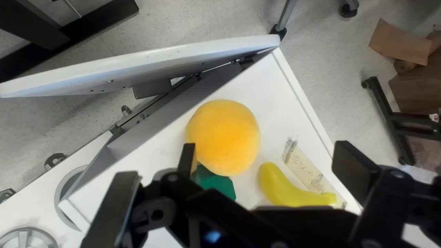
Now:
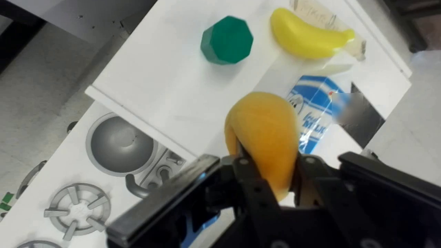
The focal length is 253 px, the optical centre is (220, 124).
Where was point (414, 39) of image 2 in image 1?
[404, 152]
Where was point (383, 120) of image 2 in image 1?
out of view
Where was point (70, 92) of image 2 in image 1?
[64, 117]
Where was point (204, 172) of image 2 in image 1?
on the gripper
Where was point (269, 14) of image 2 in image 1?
[260, 162]
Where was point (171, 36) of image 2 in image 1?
[160, 166]
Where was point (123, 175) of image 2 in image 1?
hidden
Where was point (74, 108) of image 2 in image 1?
[63, 133]
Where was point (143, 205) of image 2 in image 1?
on the gripper
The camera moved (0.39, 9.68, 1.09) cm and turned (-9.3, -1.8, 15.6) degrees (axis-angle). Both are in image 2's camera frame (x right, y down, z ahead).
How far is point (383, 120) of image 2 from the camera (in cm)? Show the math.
In image 1: out of view, so can't triangulate
Estimated depth ~ 32.4 cm
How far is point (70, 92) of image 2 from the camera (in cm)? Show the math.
In image 1: (64, 117)
Lens distortion: small
Corrected for the turn = (64, 117) rotated by (9.3, 1.8, -15.6) degrees = (72, 117)
Parallax in y = 117 - 92 = 25 px
Pixels from centre = 117 - 124 = -7 px
Depth = (focal length * move down - pixels from centre * move ahead) / parallax = (253 * 9.68 - (-7) * 1.09) / 25 = (2449.04 - (-7.63)) / 25 = 2456.67 / 25 = 98.3 cm
